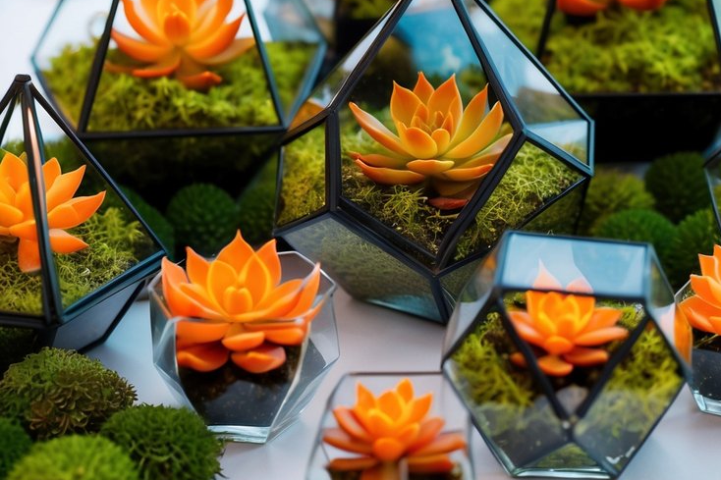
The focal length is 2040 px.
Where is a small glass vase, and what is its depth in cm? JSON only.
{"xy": [243, 388], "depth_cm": 107.2}
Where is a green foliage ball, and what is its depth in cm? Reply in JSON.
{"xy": [167, 451], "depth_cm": 103.9}
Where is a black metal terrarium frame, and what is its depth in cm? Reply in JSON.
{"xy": [643, 108], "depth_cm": 131.7}
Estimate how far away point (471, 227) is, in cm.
113.1
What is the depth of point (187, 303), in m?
1.07
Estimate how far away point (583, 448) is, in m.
1.04
